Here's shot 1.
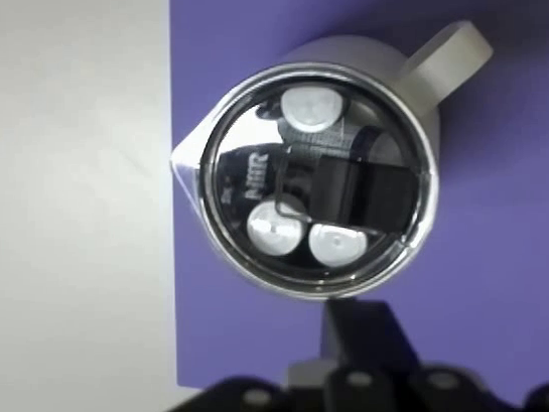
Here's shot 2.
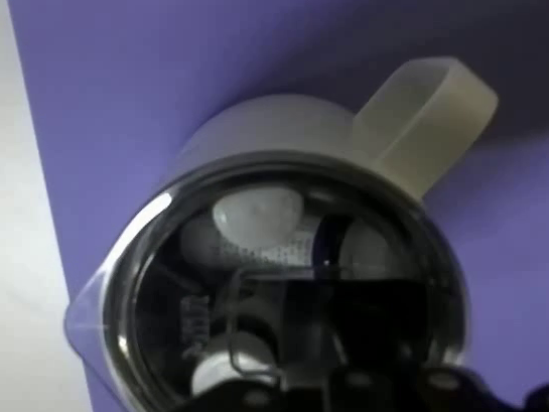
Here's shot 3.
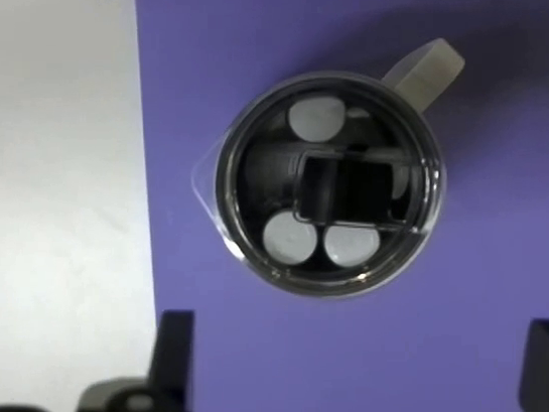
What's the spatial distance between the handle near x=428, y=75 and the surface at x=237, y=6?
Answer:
11.5 centimeters.
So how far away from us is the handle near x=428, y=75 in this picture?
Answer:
28.7 centimeters.
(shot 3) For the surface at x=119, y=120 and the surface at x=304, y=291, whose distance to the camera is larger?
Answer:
The surface at x=119, y=120.
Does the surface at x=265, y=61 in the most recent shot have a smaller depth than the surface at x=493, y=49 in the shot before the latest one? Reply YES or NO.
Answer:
NO.
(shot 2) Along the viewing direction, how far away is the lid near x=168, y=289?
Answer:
17.2 centimeters.
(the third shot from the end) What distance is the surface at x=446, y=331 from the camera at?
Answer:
36.9 centimeters.
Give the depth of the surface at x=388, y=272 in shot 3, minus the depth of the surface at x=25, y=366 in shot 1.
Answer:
-14.8 centimeters.
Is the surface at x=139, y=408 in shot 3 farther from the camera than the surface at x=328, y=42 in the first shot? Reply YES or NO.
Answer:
NO.
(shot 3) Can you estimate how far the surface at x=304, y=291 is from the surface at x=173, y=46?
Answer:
14.7 centimeters.
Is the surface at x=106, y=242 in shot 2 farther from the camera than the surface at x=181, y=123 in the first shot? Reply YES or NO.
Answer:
NO.
